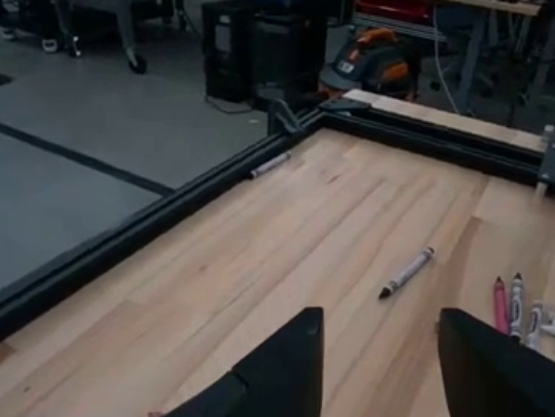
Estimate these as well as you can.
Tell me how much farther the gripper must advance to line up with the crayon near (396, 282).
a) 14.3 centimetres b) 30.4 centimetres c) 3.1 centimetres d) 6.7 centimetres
b

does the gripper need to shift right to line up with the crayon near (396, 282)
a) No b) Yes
b

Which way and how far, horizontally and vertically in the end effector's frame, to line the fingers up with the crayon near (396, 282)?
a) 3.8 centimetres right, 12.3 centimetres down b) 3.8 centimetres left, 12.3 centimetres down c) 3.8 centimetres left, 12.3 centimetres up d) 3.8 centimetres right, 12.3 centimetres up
a

